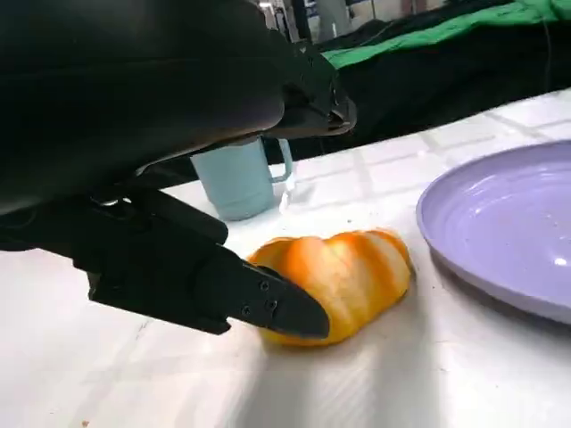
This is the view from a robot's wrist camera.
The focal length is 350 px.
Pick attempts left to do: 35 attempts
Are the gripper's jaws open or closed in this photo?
The gripper's jaws are open.

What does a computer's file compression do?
File compression encodes data so that it takes up less storage space.

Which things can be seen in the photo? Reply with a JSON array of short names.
["black gripper", "orange-and-yellow bread roll", "pale blue-green mug", "purple plate", "white surface with grid lines", "black cloth", "green cloth"]

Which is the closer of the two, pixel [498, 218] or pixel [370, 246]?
pixel [370, 246]

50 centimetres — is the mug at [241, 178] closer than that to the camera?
yep

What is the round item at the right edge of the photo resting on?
The round item is resting on a white surface with grid lines.

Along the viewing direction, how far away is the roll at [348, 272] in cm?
18.3 centimetres

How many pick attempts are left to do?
There are 35 attempts left to do.

